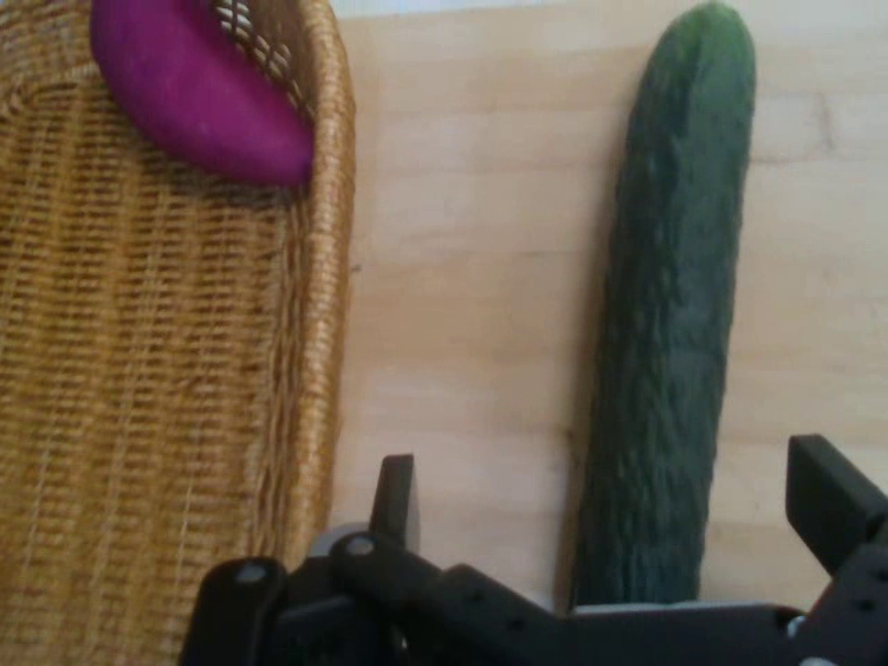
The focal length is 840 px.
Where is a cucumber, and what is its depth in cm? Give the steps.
Location: (680, 276)
Edge pixels: (604, 298), (732, 312)
Apparent size = sqrt((732 - 604)^2 + (312 - 298)^2) = 129 px
True size: about 3.7 cm
Depth = focal length * true size / apparent size = 840 * 3.7 / 129 = 24.1 cm
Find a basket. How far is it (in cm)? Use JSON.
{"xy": [140, 418], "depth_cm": 29.8}
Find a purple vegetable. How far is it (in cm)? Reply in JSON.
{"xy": [196, 89], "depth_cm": 29.1}
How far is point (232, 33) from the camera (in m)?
0.33
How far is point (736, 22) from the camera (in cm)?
26.8
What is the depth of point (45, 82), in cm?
34.5
